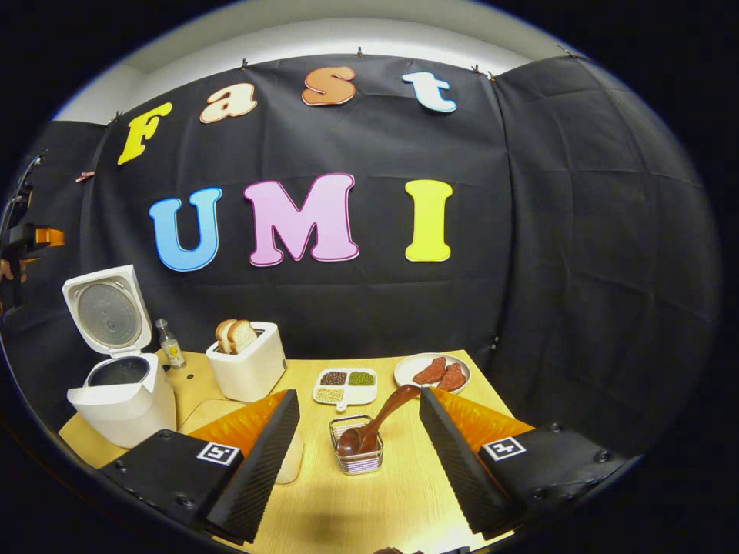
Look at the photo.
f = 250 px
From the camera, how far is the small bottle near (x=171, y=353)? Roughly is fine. The depth of the small bottle near (x=171, y=353) is 555 mm.
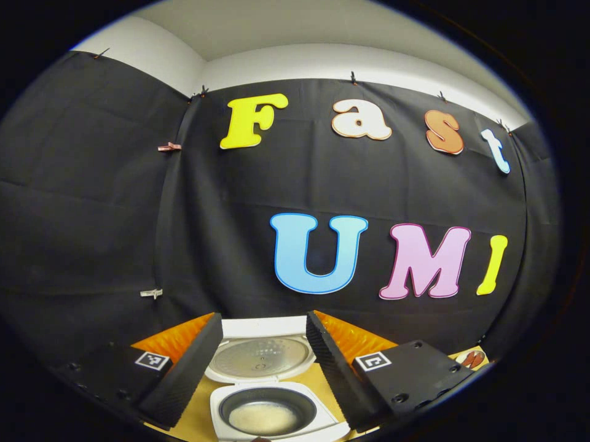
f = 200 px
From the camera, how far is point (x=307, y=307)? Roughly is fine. The depth of point (x=307, y=307) is 602 mm.
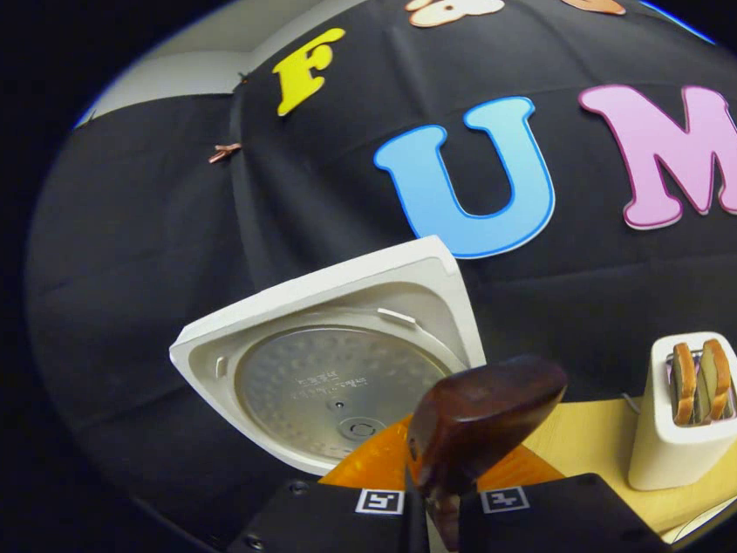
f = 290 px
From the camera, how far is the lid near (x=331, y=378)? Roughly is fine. The depth of the lid near (x=331, y=378) is 187 mm.
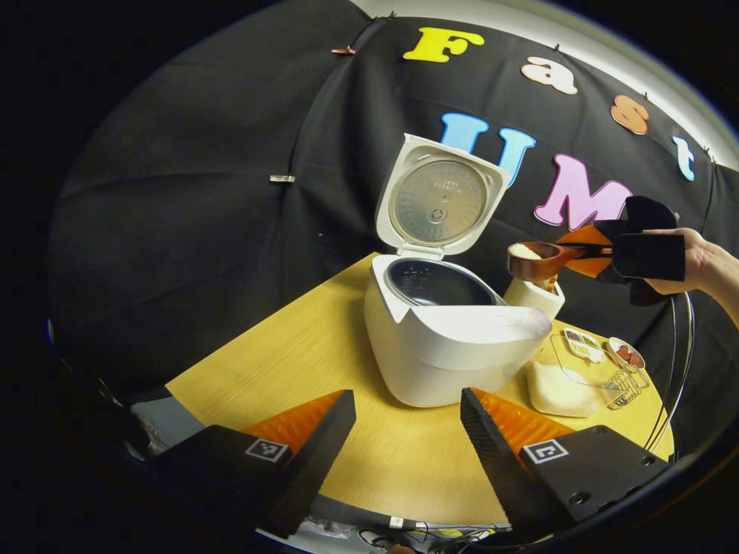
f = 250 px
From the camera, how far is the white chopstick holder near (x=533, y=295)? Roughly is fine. The depth of the white chopstick holder near (x=533, y=295) is 471 mm.
